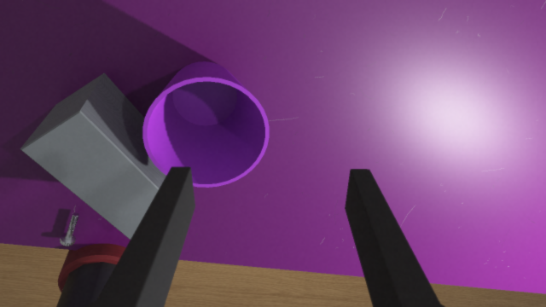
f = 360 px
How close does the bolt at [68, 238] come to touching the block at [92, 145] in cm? approx. 6.8 centimetres
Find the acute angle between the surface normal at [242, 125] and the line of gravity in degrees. approx. 80°
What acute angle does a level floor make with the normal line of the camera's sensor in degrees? approx. 57°
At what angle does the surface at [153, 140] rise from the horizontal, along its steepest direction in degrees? approx. 80°
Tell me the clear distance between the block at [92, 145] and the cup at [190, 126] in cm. approx. 1.3 centimetres
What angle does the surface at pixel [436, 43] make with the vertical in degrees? approx. 90°
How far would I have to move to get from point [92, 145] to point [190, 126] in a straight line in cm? approx. 9.7 centimetres
